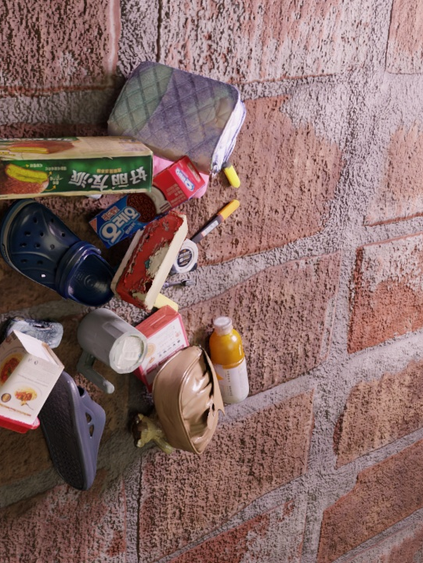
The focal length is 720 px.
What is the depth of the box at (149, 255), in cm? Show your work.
Endpoints: (171, 210), (129, 303)
True size ≈ 17.0 cm
Size in pixels = √((171 - 129)² + (303 - 210)²) = 102 px
Distance = focal length · true size / size in pixels = 720 · 17.0 / 102 = 120.0 cm
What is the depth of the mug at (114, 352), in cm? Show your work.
Endpoints: (79, 322), (138, 367)
True size ≈ 12.6 cm
Size in pixels = √((138 - 79)² + (367 - 322)²) = 74 px
Distance = focal length · true size / size in pixels = 720 · 12.6 / 74 = 122.6 cm
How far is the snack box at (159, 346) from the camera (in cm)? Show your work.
Endpoints: (182, 320), (134, 372)
True size ≈ 13.2 cm
Size in pixels = √((182 - 134)² + (372 - 320)²) = 71 px
Distance = focal length · true size / size in pixels = 720 · 13.2 / 71 = 133.9 cm
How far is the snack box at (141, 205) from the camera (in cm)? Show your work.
Endpoints: (95, 233), (197, 171)
True size ≈ 18.4 cm
Size in pixels = √((197 - 95)² + (233 - 171)²) = 119 px
Distance = focal length · true size / size in pixels = 720 · 18.4 / 119 = 111.3 cm
